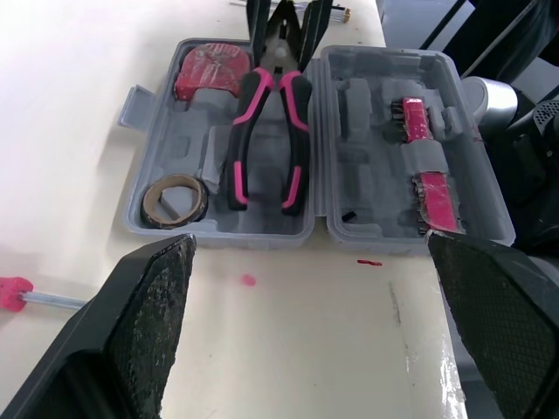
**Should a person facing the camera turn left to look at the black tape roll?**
No

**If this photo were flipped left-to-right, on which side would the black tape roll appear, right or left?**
Right

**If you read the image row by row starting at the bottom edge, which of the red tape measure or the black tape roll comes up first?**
The black tape roll

